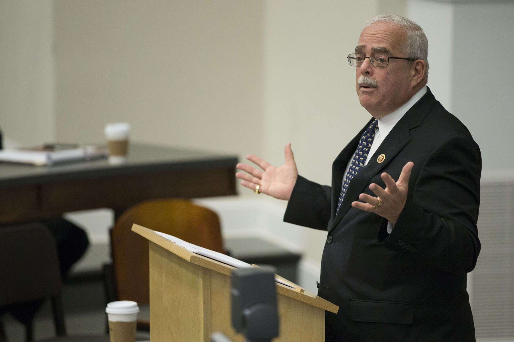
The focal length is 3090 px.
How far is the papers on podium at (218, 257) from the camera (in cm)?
730.2
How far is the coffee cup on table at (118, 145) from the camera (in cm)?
917.4
